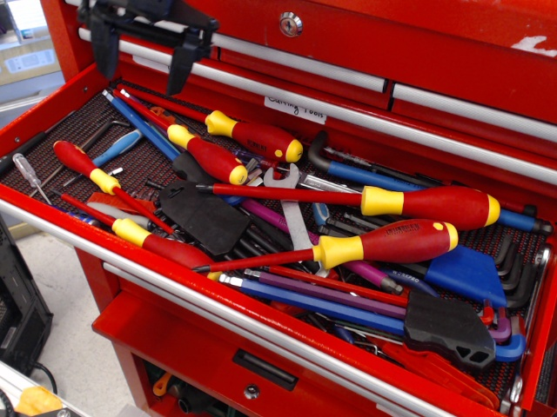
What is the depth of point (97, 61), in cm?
40.5
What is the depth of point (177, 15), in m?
0.386
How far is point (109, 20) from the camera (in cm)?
38.9
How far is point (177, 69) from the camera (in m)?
0.406
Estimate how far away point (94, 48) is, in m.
0.396
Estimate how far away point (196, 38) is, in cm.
39.6
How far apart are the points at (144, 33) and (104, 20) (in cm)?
2.9
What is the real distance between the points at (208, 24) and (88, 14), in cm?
8.6
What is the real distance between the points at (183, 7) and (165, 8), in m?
0.024
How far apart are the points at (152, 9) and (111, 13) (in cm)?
4.1
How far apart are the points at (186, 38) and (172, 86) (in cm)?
4.2
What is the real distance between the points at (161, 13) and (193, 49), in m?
0.033
